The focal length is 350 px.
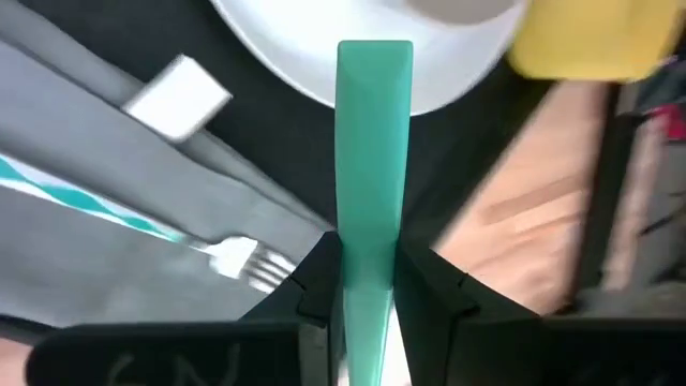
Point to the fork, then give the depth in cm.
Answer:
(241, 261), 24.3 cm

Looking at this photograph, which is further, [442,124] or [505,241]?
[505,241]

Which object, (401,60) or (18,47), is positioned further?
(18,47)

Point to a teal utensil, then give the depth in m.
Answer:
[374, 183], 0.082 m

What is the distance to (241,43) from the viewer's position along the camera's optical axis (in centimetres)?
20.2

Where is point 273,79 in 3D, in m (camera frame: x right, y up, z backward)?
(-0.042, 0.069, -0.217)

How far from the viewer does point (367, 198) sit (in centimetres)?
8.4

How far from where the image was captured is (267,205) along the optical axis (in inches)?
9.53

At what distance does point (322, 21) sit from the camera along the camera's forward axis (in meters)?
0.22

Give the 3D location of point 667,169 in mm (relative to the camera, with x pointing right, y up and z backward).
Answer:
(546, 35, -578)

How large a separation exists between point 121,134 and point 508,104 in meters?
0.32

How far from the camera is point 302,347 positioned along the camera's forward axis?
4.2cm

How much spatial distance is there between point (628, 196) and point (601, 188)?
0.374ft

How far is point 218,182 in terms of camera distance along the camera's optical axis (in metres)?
0.22

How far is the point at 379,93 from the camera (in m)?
0.07

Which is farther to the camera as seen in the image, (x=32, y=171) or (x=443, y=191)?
(x=443, y=191)

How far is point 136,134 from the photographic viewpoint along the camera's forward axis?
0.624 ft

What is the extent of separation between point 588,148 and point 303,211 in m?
0.41

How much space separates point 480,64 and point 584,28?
0.295 feet
